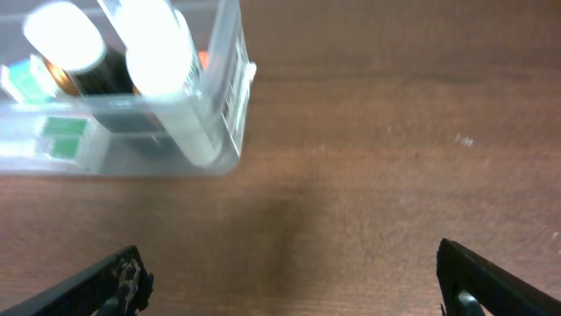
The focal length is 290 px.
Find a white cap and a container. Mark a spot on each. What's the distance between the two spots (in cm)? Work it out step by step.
White cap: at (61, 32), depth ≈ 14.5 cm
Container: at (57, 141), depth ≈ 21.5 cm
Gap across the image ≈ 7.7 cm
Depth gap = 21.5 − 14.5 = 7.0 cm
Straight-line distance = √(gap across the image² + depth gap²) = √(7.7² + 7.0²) = 10.4 cm
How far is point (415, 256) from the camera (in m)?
0.181
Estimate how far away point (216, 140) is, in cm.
18.6
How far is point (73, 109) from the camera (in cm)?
14.9
